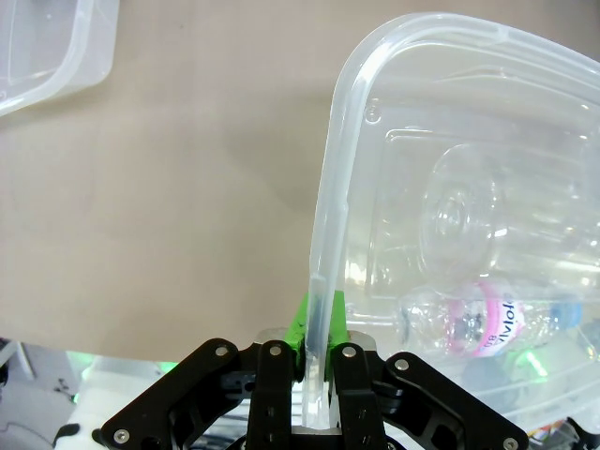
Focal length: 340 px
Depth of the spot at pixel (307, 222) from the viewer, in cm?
31.1
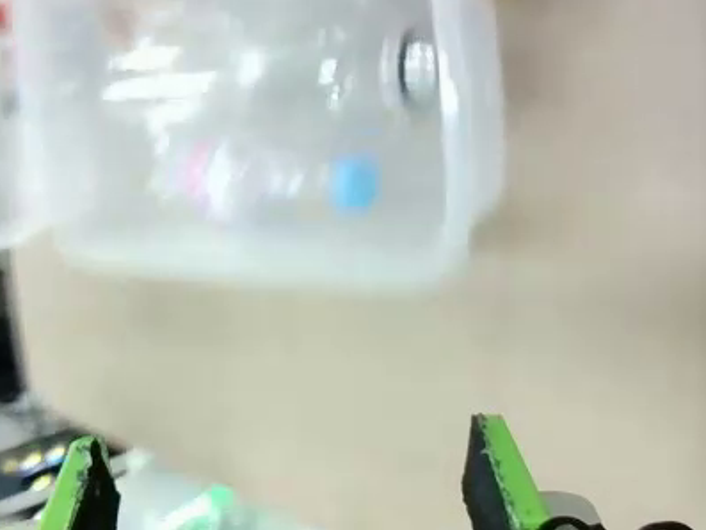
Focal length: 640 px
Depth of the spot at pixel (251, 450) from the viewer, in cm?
58.2
